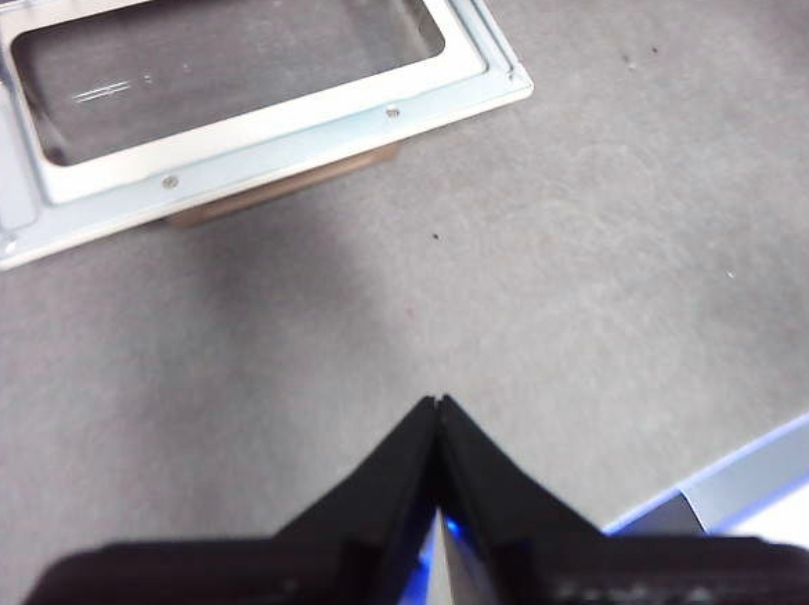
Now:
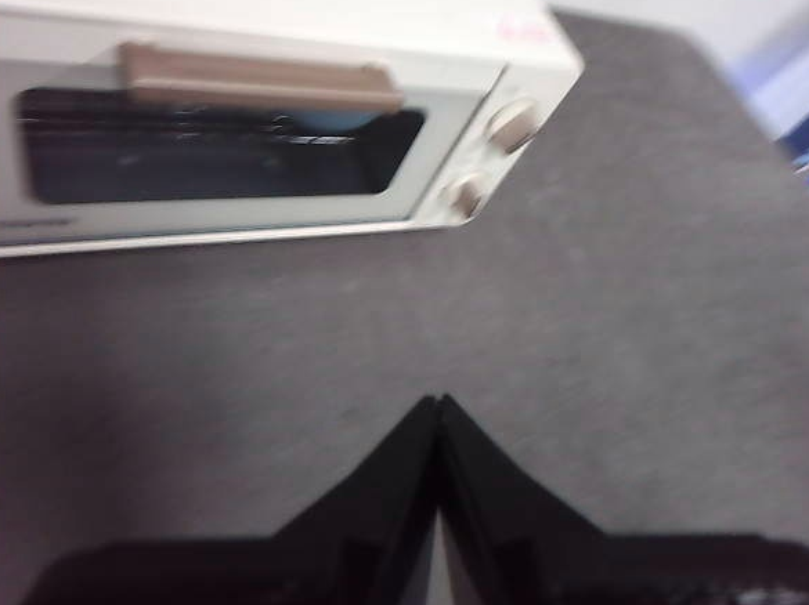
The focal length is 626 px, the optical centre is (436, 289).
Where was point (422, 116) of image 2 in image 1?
out of view
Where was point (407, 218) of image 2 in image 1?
out of view
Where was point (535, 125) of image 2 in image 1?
out of view
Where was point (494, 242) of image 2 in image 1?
out of view
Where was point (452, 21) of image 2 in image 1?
out of view
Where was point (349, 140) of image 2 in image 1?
out of view
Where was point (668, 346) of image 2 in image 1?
[792, 11]
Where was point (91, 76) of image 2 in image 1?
out of view
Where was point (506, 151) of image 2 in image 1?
out of view
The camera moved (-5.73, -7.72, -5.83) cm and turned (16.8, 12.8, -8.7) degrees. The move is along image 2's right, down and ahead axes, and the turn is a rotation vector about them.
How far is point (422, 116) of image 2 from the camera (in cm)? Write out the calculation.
Match in image 1: out of view, so can't triangulate
Estimated depth ≈ 39.1 cm
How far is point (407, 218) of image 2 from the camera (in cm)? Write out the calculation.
Match in image 1: out of view, so can't triangulate
Estimated depth ≈ 51.0 cm
